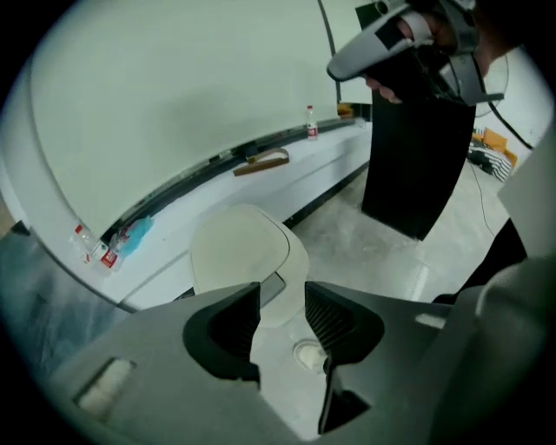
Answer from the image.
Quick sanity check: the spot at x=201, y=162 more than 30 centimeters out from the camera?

yep

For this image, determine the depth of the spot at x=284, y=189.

60.7 centimeters

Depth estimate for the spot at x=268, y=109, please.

56.6 centimeters

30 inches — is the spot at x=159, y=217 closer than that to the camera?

yep

